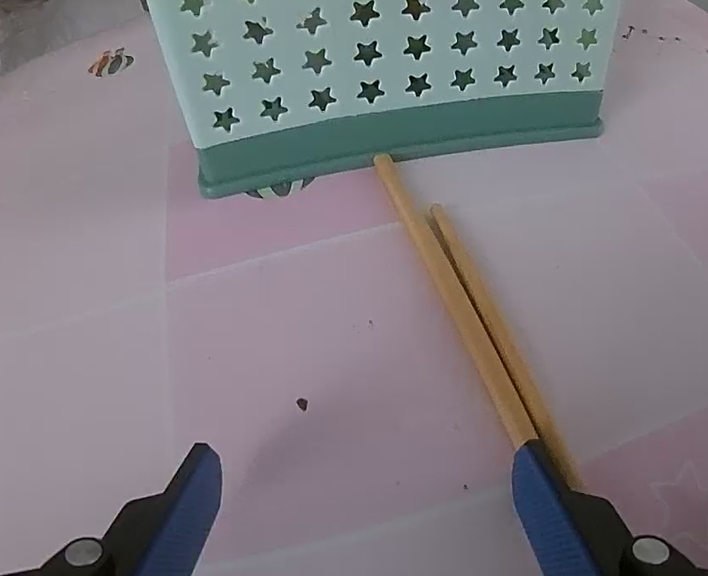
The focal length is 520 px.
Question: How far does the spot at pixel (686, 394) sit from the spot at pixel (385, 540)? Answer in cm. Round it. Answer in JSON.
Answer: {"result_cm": 10}

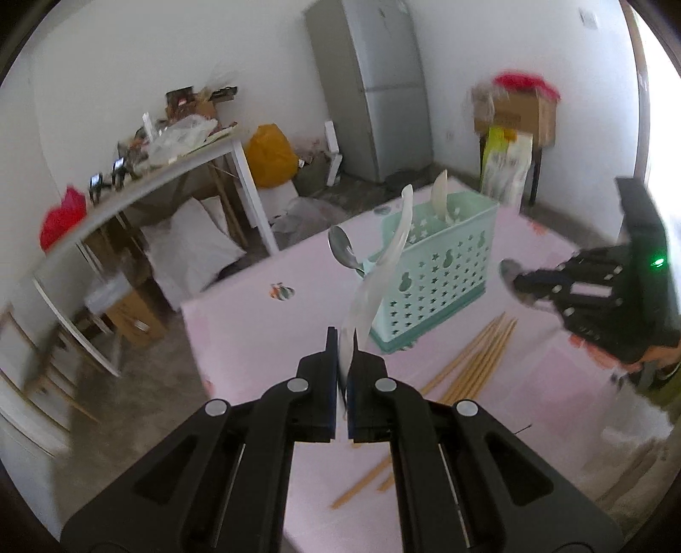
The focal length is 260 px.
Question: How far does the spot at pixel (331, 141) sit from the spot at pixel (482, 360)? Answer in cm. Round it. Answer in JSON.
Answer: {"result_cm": 202}

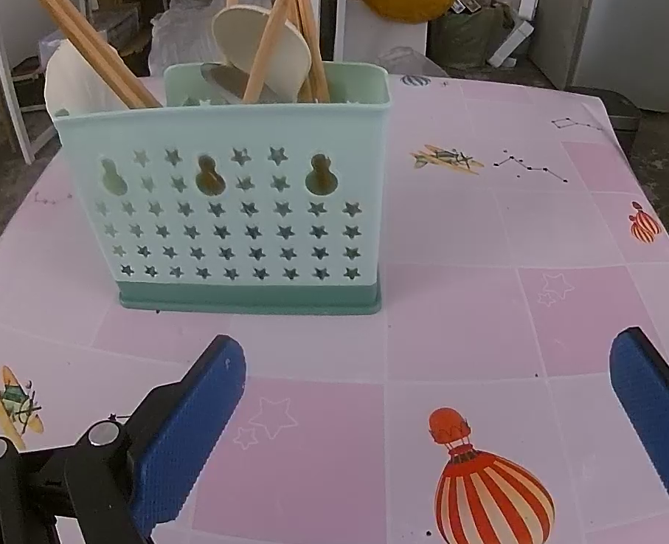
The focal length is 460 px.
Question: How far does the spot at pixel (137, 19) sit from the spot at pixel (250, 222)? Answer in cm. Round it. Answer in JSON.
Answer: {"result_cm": 152}

